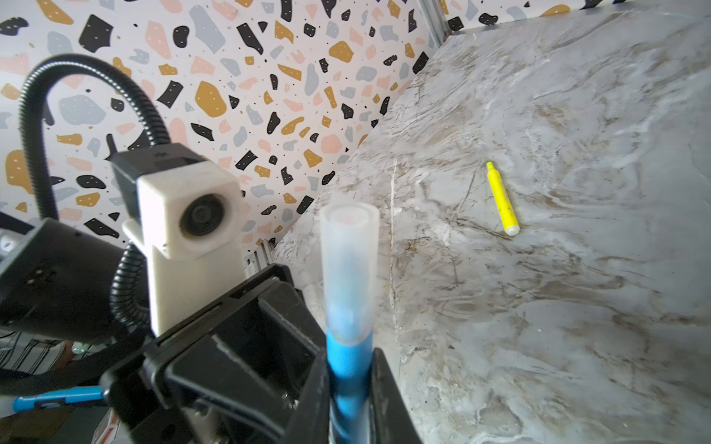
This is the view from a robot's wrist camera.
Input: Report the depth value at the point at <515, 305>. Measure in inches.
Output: 10.7 in
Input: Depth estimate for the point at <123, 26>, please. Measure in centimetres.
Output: 44.6 cm
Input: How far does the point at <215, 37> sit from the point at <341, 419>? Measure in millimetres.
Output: 645 mm
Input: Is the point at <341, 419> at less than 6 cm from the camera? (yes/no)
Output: no
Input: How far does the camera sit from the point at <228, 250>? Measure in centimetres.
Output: 13.8 cm
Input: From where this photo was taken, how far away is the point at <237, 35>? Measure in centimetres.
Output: 51.7 cm
